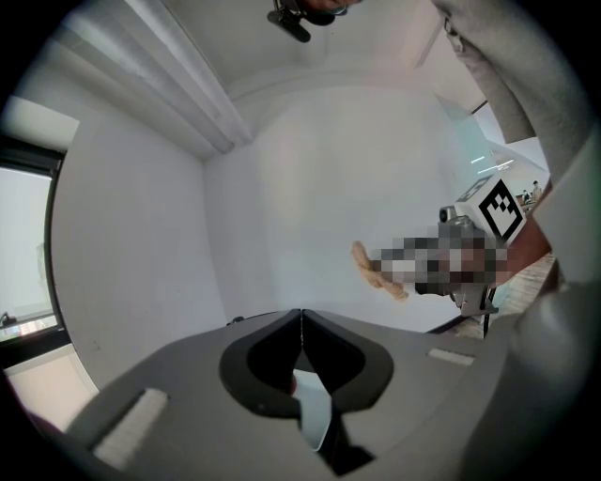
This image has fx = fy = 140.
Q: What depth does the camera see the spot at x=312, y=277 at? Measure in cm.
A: Close to 97.1 centimeters.
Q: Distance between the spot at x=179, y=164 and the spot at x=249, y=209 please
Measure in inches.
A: Estimated: 26.1 inches.
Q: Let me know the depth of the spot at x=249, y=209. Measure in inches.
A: It's roughly 40.6 inches from the lens.
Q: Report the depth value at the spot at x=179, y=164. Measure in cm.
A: 80.4 centimeters, roughly.
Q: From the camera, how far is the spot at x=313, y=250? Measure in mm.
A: About 968 millimeters.
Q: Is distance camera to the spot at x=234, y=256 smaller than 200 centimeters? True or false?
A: True.
